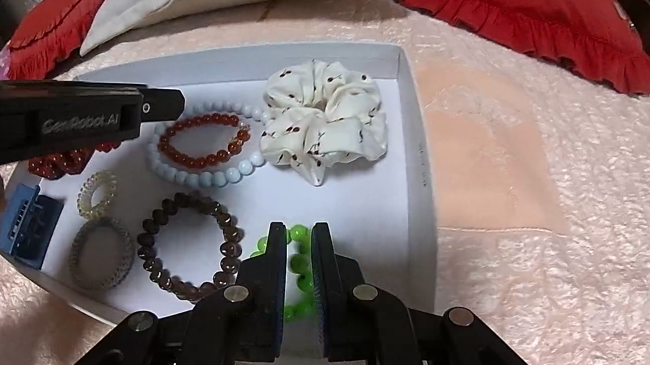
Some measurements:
If the centre marker had to be moved to sit on the blue clip at (30, 215), should the marker go left or right? left
To set a cup down right next to the blue clip at (30, 215), which side of the image should it go on, left or right? left
